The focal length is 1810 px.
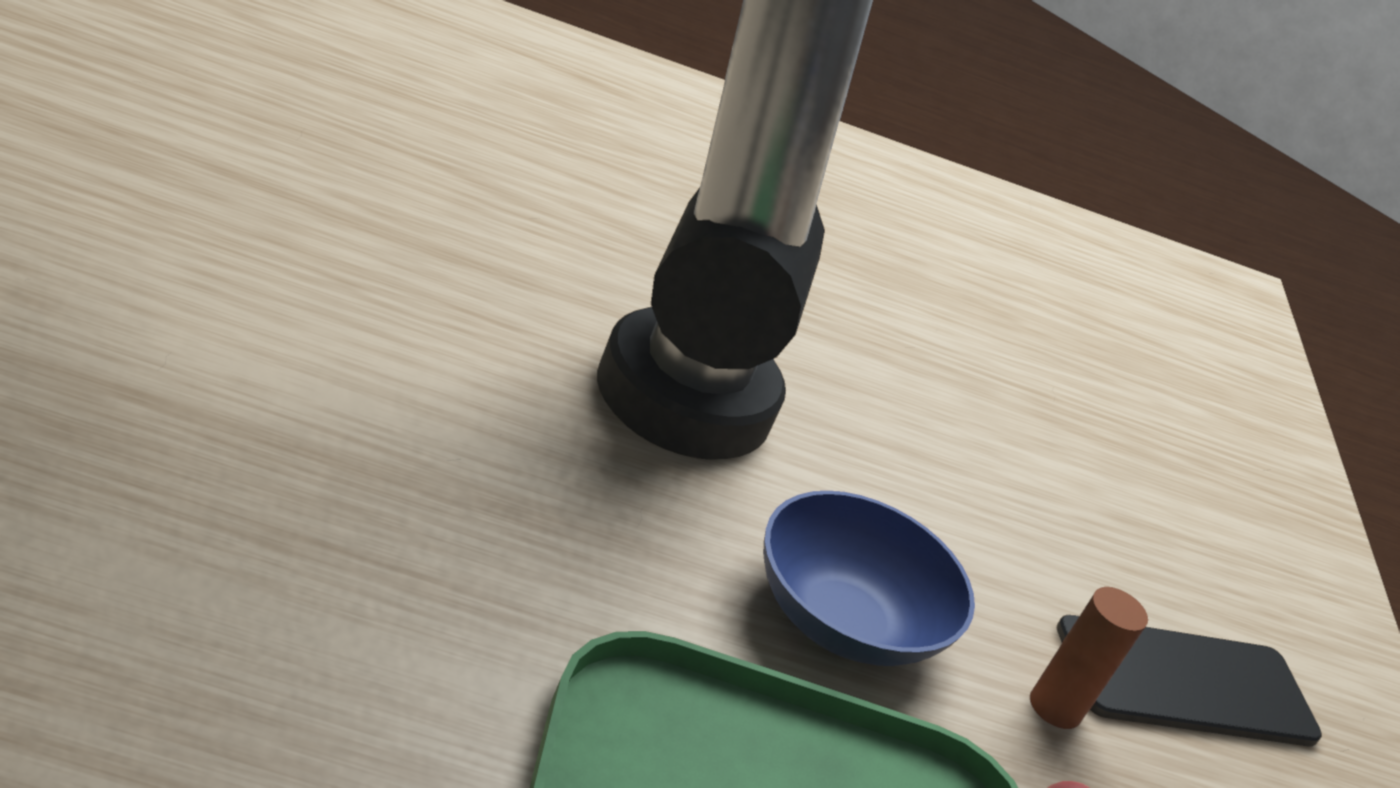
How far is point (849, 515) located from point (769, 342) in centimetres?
11.2

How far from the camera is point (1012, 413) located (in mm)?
1258

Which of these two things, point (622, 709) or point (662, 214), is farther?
point (662, 214)

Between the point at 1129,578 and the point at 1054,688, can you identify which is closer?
the point at 1054,688

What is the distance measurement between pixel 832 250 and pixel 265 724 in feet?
2.151

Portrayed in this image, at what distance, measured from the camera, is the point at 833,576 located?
1.045 meters

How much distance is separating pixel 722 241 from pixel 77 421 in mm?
360

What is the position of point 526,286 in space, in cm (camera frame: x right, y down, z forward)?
(-11.3, -7.0, 118.0)

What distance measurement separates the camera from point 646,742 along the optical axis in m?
0.896

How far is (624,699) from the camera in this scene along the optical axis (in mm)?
914

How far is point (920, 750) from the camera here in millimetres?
958

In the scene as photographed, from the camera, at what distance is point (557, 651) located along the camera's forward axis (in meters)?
0.929

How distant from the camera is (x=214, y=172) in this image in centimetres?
116.2

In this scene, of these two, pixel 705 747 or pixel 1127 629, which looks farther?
pixel 1127 629

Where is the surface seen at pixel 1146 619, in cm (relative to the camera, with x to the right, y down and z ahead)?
(24.3, 12.2, 98.2)

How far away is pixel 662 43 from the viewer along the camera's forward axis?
3.368 m

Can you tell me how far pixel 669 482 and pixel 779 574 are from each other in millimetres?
122
